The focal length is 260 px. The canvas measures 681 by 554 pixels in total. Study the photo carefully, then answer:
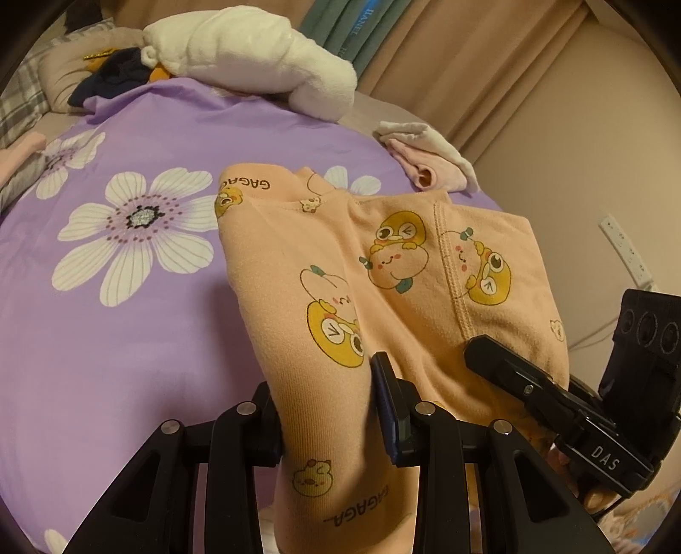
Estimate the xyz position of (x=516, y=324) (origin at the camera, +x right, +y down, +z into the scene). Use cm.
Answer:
(8.8, 1.6, 10.9)

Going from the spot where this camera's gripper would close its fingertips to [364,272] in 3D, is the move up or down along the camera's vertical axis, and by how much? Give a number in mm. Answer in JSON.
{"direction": "up", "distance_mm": 45}

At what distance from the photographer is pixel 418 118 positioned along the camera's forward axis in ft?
3.473

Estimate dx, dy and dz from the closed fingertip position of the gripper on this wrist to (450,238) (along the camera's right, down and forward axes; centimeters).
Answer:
(6.1, -6.5, 0.3)

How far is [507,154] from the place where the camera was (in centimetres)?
116.5

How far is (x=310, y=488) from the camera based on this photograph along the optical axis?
2.71 inches

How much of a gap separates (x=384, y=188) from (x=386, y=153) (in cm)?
13.8

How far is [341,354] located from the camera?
92 millimetres

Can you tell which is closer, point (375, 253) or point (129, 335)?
point (375, 253)

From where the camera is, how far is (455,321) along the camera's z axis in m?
0.120

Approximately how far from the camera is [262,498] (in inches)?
6.30

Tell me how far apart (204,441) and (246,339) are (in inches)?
7.27

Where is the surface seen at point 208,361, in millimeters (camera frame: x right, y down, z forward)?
(-119, 62, 213)

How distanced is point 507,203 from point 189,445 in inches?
62.27

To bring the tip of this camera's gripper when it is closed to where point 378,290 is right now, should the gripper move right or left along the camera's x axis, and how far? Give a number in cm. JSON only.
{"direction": "right", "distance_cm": 2.1}

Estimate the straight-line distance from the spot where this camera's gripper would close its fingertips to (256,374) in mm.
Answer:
130

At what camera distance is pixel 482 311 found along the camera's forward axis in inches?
4.56

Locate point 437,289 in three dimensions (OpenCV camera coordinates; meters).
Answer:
(0.050, -0.001, 0.128)

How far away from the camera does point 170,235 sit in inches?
10.45

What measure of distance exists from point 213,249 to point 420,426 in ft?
0.950

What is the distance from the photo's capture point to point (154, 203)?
27.8 cm

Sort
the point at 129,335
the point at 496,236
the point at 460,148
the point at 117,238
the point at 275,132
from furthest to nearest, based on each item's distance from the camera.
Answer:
the point at 460,148 → the point at 275,132 → the point at 117,238 → the point at 129,335 → the point at 496,236

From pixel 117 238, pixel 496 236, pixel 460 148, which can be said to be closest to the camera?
pixel 496 236

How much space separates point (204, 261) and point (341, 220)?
0.197 m

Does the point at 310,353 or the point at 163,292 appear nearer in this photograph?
the point at 310,353

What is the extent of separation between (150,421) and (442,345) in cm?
22.4

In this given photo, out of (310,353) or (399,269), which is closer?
(310,353)
